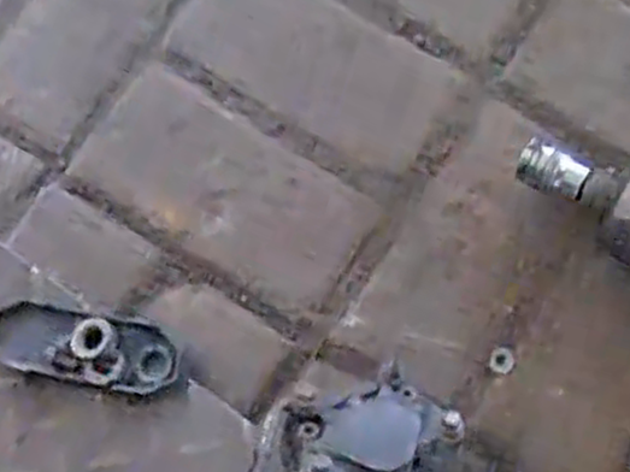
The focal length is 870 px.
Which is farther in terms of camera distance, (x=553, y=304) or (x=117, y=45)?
(x=117, y=45)

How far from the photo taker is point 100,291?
0.600 meters

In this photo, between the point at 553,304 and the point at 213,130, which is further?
the point at 213,130

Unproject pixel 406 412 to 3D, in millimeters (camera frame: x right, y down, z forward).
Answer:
(54, 102, 503)

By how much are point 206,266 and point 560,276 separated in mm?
235

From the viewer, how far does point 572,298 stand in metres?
0.549

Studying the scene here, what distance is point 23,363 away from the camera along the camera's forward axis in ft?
1.933

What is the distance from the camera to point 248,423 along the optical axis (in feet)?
1.844

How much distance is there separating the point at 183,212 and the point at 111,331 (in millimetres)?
91

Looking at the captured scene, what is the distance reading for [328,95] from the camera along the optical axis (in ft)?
1.990

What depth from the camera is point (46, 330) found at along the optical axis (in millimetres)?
590

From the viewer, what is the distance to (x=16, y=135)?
2.107 ft

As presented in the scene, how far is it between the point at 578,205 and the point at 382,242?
0.131 meters

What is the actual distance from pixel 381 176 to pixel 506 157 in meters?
0.086

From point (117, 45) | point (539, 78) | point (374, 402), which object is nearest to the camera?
point (374, 402)

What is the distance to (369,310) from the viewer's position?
575mm

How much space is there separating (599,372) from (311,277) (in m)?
0.196

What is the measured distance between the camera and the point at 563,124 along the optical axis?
585mm

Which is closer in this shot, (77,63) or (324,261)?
(324,261)

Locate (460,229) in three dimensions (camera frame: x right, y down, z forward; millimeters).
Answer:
(98, -4, 575)

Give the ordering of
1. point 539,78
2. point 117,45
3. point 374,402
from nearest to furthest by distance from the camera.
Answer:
point 374,402
point 539,78
point 117,45

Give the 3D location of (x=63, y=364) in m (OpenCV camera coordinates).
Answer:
(-0.158, 0.082, 0.582)

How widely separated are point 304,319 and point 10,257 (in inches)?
7.91
